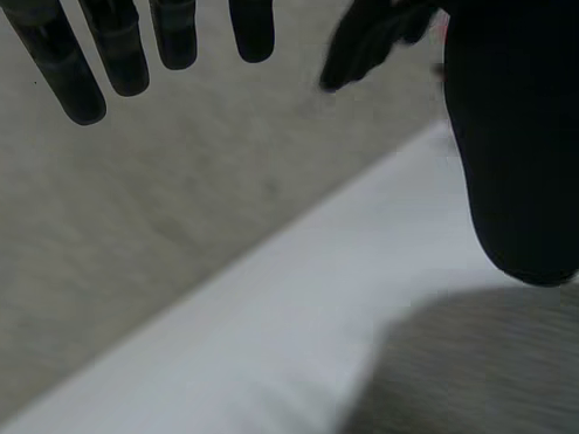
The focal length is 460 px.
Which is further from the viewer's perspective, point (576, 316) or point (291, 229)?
point (291, 229)

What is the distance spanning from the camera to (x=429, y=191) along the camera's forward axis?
22.70 inches

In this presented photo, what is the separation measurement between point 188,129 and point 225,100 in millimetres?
78

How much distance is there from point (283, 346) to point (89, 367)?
36.3 cm

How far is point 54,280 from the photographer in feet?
2.057

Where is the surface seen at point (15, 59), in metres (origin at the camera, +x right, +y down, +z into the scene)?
(-0.372, -0.215, 0.598)

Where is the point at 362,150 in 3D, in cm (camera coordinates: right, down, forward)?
(13.1, -12.2, 85.1)

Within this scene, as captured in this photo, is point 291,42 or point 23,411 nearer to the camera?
point 23,411

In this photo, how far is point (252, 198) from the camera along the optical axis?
75.7cm

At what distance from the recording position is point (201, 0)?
0.710 meters

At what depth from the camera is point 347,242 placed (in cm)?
55.7

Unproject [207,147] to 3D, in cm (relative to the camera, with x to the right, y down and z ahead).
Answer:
(-13.0, -10.9, 72.1)

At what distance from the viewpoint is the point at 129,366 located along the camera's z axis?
550 millimetres

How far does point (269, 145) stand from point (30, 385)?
50.7 cm

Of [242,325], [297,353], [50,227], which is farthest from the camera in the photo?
[50,227]

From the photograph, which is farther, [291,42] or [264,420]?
[291,42]

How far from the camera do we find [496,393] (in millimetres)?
258

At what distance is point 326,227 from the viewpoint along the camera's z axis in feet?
2.155

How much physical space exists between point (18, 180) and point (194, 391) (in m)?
0.400

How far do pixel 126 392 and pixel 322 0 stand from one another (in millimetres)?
693

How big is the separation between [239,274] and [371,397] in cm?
38.5

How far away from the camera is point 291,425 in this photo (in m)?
0.313

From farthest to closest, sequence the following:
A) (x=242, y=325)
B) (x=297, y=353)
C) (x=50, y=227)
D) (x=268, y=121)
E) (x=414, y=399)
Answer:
(x=268, y=121)
(x=50, y=227)
(x=242, y=325)
(x=297, y=353)
(x=414, y=399)
